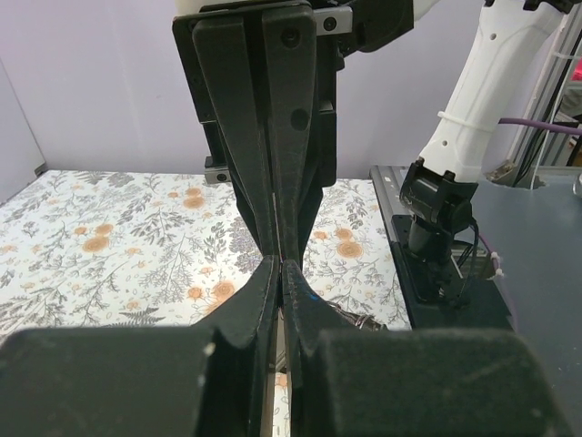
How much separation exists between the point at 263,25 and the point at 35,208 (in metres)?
0.691

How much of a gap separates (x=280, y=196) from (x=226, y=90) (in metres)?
0.050

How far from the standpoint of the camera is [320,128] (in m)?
0.187

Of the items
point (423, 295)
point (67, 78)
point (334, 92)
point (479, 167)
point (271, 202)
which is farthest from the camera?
point (67, 78)

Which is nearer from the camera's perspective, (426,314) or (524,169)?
(426,314)

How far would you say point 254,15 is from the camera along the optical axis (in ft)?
0.482

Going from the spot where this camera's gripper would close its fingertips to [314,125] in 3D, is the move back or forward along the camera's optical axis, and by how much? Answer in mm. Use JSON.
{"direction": "forward", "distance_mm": 31}

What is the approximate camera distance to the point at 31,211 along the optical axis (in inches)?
25.54

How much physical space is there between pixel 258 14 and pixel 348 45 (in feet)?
0.376

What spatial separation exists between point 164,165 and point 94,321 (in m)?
0.438

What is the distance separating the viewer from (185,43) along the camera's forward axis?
0.505ft

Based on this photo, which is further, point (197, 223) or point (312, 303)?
point (197, 223)

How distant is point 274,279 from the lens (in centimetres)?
11.4

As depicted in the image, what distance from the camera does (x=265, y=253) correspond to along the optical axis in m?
0.156

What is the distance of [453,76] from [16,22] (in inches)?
32.38

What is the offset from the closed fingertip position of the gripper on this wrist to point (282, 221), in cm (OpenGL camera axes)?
(0.1, 1.8, -0.5)

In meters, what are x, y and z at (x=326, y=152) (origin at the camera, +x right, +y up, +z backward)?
(0.024, 0.038, -0.198)

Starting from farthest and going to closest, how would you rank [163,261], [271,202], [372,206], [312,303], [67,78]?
[67,78] > [372,206] > [163,261] > [271,202] > [312,303]

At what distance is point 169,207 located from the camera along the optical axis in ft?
2.166

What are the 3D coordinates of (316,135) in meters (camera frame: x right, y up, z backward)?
(0.017, 0.045, -0.185)

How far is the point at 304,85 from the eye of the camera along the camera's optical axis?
150mm

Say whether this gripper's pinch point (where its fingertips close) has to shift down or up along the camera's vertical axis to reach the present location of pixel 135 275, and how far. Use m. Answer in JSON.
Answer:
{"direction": "down", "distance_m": 0.059}

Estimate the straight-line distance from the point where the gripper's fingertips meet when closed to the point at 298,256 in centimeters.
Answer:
1.1

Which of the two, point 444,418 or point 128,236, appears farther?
point 128,236

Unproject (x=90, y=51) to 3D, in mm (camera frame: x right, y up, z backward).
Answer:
(-370, 325, -674)

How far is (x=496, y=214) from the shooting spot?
63.7 centimetres

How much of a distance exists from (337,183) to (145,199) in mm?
380
